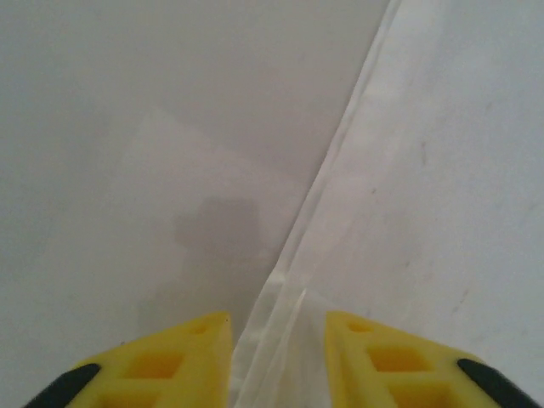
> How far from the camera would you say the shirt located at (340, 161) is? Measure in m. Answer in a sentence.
The shirt located at (340, 161) sits 0.122 m from the camera.
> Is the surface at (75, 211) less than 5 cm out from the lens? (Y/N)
N.
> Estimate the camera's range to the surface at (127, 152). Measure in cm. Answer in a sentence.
From where the picture was taken, the surface at (127, 152) is about 11.0 cm away.
